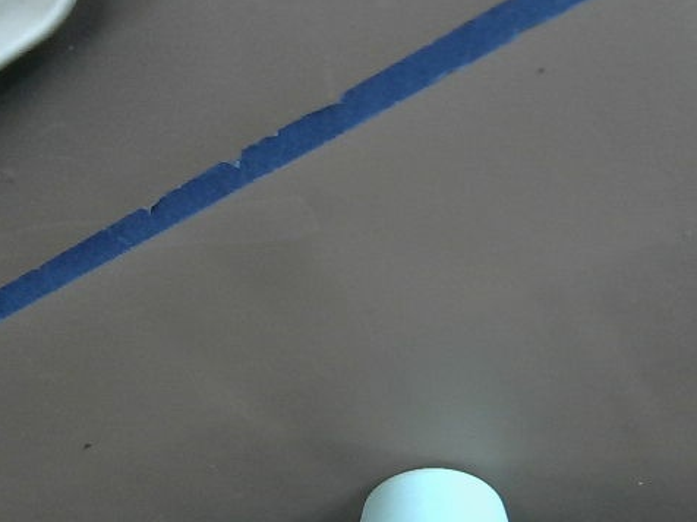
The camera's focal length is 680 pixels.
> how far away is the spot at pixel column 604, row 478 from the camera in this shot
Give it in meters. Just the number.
0.26
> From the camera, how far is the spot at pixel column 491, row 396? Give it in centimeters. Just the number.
24
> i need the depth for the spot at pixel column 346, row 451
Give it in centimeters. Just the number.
26
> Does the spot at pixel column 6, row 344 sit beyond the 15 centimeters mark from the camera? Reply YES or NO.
YES
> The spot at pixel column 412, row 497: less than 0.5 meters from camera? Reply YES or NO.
YES
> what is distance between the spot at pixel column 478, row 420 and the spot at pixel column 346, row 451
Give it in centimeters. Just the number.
5
